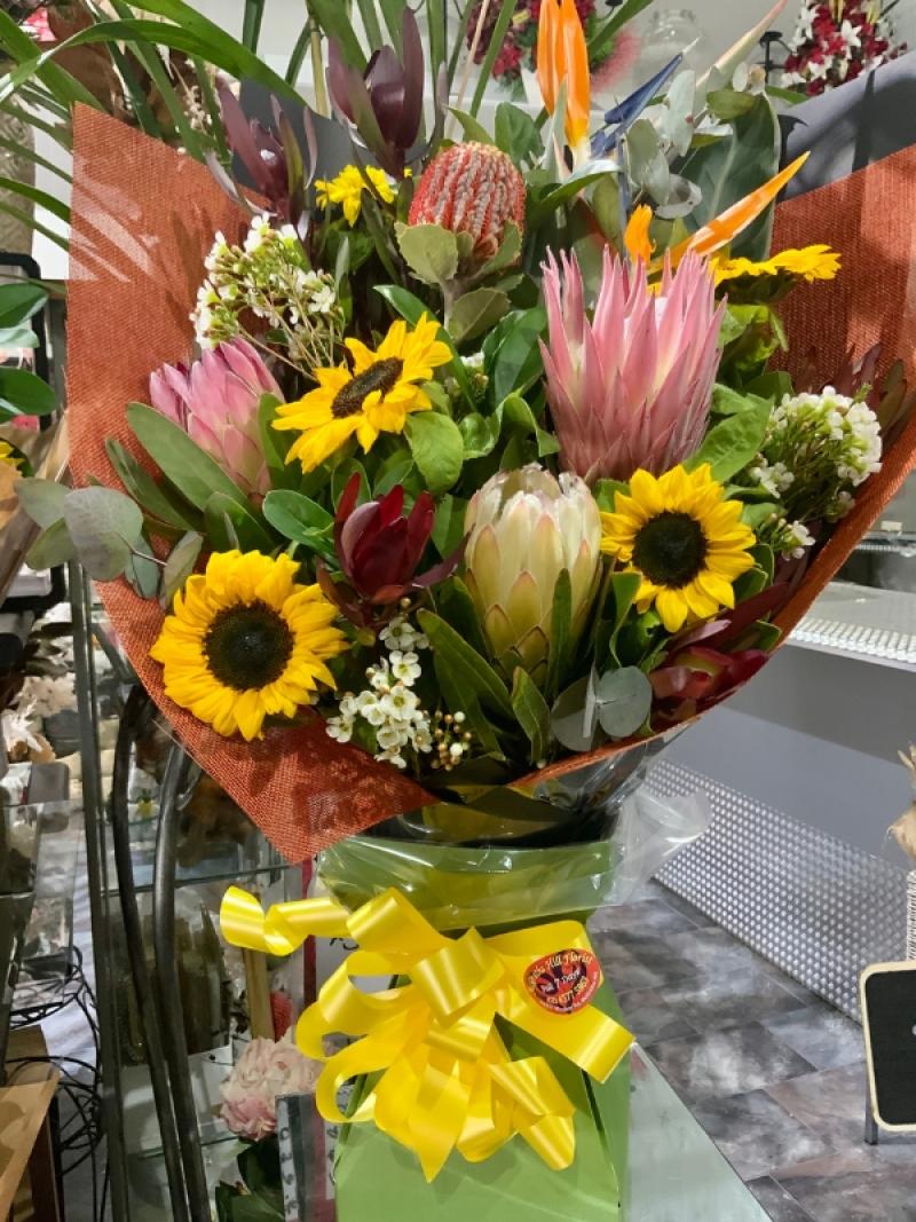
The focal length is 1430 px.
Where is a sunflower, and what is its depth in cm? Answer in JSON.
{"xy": [247, 641], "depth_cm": 78.9}
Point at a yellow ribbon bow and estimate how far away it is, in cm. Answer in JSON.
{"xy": [436, 1026], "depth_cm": 93.8}
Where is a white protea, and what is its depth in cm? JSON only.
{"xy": [530, 560], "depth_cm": 78.0}
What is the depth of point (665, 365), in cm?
78.2
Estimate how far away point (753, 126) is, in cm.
90.2
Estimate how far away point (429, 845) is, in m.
0.905
